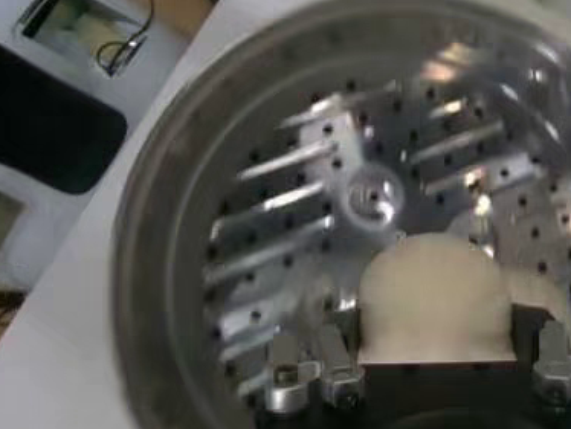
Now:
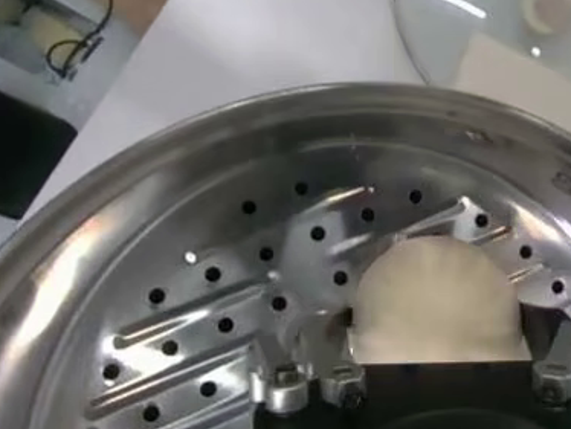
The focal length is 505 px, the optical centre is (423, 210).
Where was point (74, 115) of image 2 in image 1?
[123, 103]
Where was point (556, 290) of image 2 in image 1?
[532, 161]
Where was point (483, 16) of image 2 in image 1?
out of view
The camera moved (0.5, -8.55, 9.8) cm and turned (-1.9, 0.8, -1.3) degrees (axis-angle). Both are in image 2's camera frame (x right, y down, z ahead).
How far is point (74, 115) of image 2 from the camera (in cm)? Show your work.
Same point in image 1: (123, 103)
Lens distortion: small
Without the rotation = (123, 103) rotated by (1.9, -0.8, 1.3) degrees = (114, 77)
Disparity in x = 114 - 74 = 40 px
Pixels from centre = 114 - 423 = -309 px
Depth = (focal length * move right - pixels from centre * move ahead) / disparity = (505 * 0.5 - (-309) * 9.8) / 40 = (252.5 - (-3028.2)) / 40 = 3280.7 / 40 = 82.0 cm
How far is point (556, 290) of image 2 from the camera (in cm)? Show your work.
Same point in image 1: (532, 161)
Lens distortion: small
Without the rotation = (532, 161) rotated by (1.9, -0.8, 1.3) degrees = (526, 147)
Disparity in y = 147 - 290 = -143 px
Pixels from centre = 147 - 210 = -63 px
Depth = (focal length * move down - pixels from centre * move ahead) / disparity = (505 * (-8.55) - (-63) * 9.8) / (-143) = (-4317.75 - (-617.4)) / (-143) = -3700.35 / (-143) = 25.9 cm
